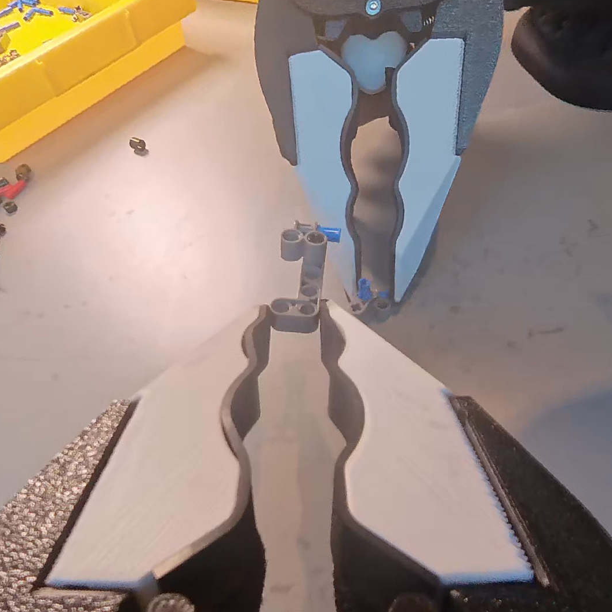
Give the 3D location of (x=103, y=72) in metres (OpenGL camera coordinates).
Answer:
(-0.152, 0.170, -0.372)

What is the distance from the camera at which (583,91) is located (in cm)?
29.3

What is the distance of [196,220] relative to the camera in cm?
28.0

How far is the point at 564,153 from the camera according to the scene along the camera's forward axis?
0.273 meters

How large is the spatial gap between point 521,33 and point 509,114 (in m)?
0.077

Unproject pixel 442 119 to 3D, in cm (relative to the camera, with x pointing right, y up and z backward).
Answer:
(5.3, 7.0, -19.2)

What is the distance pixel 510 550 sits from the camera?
0.064 metres

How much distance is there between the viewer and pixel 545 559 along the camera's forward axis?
0.062m

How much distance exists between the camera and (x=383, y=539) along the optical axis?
0.214 feet

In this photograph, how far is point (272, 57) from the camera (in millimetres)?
199

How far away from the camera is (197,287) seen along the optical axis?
24.6 cm

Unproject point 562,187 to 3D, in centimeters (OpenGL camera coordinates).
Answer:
(13.6, 5.9, -25.6)

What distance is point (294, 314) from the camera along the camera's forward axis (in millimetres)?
144
